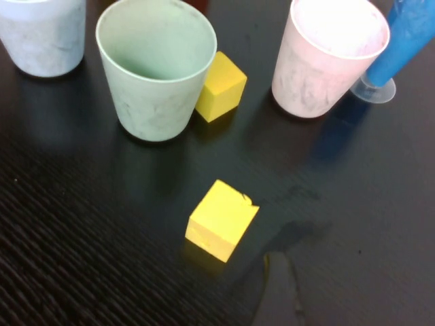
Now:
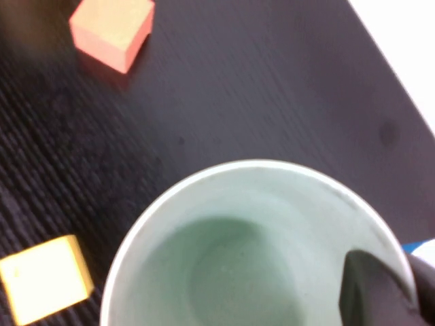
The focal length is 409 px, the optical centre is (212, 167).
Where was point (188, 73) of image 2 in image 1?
out of view
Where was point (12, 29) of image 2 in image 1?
out of view
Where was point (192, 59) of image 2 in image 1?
out of view
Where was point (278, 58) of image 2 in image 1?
out of view
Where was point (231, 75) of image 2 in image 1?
out of view
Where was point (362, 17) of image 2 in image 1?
out of view
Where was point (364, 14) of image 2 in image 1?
out of view
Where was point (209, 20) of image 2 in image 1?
out of view
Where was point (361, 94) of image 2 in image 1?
out of view
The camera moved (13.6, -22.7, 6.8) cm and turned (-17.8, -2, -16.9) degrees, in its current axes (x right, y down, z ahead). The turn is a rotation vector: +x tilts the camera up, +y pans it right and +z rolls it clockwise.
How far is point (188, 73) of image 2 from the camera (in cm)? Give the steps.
Match in image 1: out of view, so can't triangulate
Depth: about 31.1 cm
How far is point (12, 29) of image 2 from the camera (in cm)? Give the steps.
Match in image 1: out of view, so can't triangulate
Depth: about 28.5 cm
